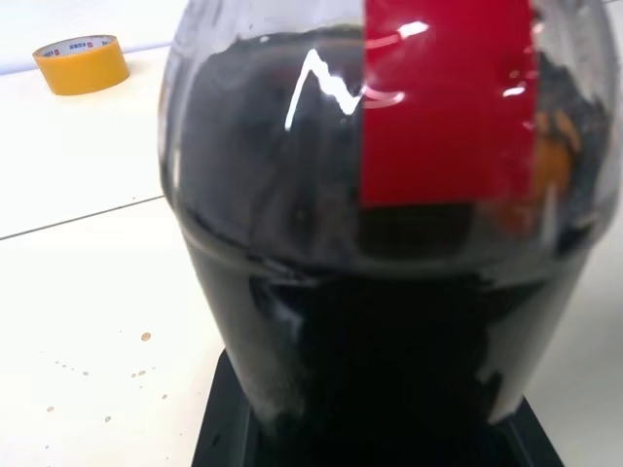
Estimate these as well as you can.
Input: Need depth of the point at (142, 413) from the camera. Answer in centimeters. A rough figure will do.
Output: It's roughly 14 cm from the lens.
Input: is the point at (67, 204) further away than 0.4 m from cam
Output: nope
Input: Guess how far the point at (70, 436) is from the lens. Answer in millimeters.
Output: Roughly 139 mm.
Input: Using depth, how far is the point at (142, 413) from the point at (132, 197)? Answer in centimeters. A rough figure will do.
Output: approx 16 cm
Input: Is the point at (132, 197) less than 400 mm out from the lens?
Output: yep
